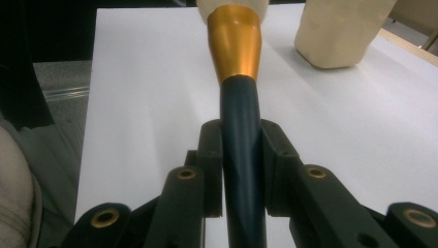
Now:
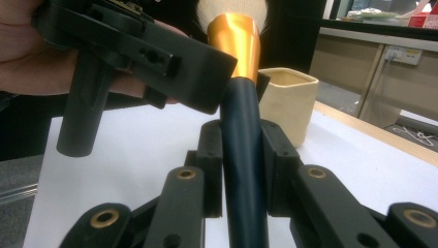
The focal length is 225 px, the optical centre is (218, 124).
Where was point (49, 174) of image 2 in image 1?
[102, 57]
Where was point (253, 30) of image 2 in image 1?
moved
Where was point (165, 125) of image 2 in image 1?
hidden
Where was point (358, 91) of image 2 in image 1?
[428, 32]
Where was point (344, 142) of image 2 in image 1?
[406, 70]
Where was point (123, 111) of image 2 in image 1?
[168, 9]
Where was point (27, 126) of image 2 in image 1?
[69, 30]
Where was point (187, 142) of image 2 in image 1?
hidden
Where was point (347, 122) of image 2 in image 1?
[414, 53]
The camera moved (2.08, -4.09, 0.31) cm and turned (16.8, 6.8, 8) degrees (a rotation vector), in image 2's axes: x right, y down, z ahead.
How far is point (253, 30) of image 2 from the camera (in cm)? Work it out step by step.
Same point in image 1: it moved, so can't triangulate
Depth ≈ 10.0 cm
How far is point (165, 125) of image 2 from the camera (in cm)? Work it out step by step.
Same point in image 1: hidden, so can't triangulate
Depth ≈ 39.0 cm
